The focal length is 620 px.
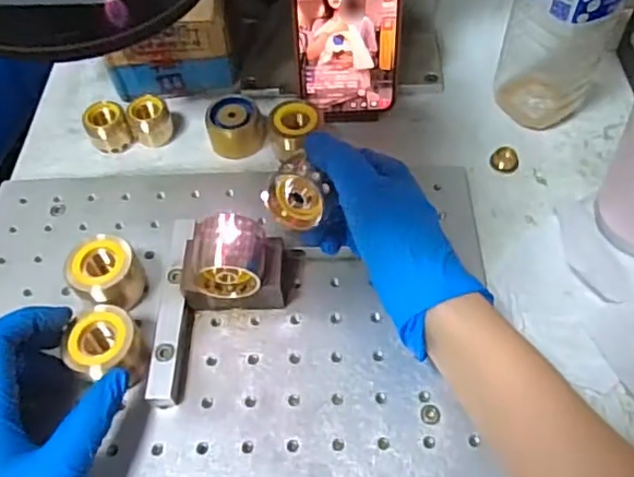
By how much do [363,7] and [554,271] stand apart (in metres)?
0.22

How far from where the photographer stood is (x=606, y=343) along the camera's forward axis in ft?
1.23

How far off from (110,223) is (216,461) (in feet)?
0.60

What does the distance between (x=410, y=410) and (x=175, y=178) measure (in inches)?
9.35

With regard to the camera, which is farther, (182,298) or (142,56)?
(142,56)

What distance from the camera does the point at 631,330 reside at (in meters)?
0.38

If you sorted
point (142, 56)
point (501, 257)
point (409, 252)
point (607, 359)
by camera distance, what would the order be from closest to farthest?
1. point (409, 252)
2. point (607, 359)
3. point (501, 257)
4. point (142, 56)

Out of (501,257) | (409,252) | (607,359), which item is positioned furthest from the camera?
(501,257)

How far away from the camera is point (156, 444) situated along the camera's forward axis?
1.176 ft

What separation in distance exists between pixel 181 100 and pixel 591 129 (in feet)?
1.08

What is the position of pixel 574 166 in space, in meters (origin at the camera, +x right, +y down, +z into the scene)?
(0.194, -0.055, 0.458)

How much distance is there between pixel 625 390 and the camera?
362mm

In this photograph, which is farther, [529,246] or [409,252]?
[529,246]

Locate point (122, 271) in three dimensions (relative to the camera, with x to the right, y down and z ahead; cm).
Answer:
(-11.8, 1.9, 38.6)

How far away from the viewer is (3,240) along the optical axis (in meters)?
0.44

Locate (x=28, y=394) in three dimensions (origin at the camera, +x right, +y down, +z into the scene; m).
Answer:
(-0.162, 0.087, 0.364)

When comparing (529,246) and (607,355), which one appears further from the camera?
(529,246)

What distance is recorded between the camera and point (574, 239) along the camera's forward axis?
413 mm

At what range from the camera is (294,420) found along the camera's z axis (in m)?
0.36

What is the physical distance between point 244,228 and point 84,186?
16.8 cm

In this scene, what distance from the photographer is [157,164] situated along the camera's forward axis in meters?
0.48

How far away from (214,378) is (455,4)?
406 millimetres

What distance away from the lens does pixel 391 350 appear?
1.241 feet
